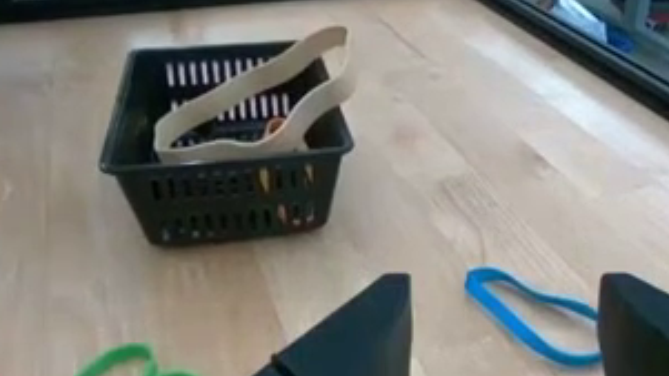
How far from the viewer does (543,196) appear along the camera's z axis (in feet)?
1.32

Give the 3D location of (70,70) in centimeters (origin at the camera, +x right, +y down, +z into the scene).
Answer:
(-19.8, -9.0, 57.7)

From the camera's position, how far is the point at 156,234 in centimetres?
35.7

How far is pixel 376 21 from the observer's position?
0.68m

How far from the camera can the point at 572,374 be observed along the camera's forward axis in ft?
0.93

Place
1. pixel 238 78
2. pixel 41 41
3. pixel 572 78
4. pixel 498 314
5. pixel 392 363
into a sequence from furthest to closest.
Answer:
pixel 41 41
pixel 572 78
pixel 238 78
pixel 498 314
pixel 392 363

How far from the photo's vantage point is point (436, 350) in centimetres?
29.9

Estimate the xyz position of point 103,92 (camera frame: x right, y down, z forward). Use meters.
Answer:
(-0.162, -0.068, 0.538)

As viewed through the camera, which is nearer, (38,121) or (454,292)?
(454,292)

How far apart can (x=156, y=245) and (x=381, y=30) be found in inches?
13.95

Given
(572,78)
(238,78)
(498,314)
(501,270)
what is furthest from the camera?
(572,78)

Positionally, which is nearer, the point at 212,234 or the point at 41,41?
the point at 212,234

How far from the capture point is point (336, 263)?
353mm

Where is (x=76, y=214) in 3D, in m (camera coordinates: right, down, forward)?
(-0.133, 0.014, 0.398)

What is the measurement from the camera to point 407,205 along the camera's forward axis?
39.8 cm

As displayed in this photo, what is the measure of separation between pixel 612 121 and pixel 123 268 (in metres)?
0.33

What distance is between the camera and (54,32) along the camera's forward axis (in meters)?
0.66

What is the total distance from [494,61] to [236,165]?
0.32 meters

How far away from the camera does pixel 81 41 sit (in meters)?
0.63

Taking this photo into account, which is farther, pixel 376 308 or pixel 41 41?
pixel 41 41

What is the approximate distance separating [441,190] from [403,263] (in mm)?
76

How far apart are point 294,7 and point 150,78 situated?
11.49 inches

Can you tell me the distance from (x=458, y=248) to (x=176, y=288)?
0.14 metres
